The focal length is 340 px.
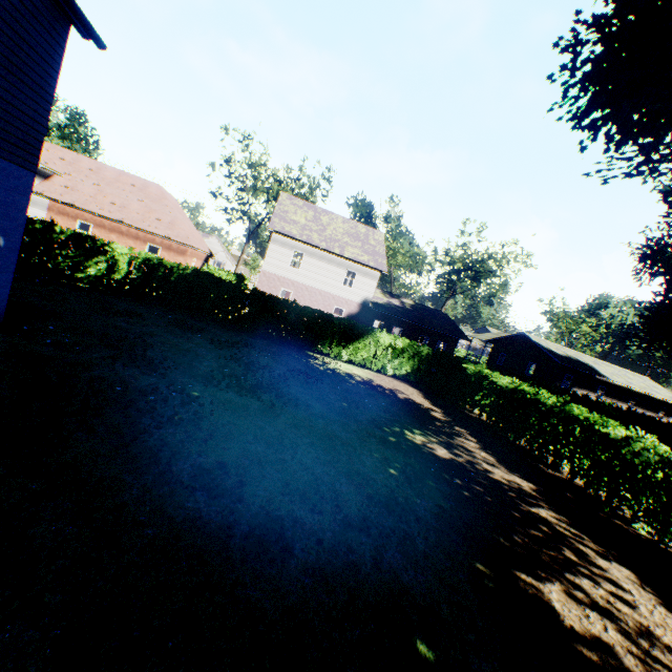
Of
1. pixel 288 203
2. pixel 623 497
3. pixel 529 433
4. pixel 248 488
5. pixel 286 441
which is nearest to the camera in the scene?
pixel 248 488

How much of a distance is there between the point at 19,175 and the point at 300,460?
27.4 ft

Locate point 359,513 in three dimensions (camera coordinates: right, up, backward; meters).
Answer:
(0.36, -2.74, -5.18)

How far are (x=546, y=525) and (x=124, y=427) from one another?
8.25 metres

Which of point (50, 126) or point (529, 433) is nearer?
point (529, 433)

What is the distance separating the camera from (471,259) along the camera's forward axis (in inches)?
1922

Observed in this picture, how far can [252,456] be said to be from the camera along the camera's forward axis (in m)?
5.79

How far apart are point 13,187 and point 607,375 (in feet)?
161

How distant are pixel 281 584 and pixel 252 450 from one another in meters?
2.66

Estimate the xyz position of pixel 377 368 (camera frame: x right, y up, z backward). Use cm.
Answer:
(223, -172, -1808)

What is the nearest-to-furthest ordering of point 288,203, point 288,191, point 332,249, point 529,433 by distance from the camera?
point 529,433
point 332,249
point 288,203
point 288,191

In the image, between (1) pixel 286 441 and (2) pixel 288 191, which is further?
(2) pixel 288 191

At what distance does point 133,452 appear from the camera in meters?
4.83

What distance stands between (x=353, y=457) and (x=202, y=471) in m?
3.22

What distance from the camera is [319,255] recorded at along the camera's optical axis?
97.0ft

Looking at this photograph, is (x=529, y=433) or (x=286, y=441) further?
(x=529, y=433)

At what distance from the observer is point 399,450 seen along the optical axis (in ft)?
27.1

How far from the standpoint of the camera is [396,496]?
19.9 feet

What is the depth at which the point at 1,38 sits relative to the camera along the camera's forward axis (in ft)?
19.1

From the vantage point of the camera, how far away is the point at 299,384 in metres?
11.1

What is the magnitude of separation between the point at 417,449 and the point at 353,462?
265cm

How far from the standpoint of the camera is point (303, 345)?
17.5m

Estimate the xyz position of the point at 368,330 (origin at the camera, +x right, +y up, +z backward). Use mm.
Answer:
(1687, 304, -17703)
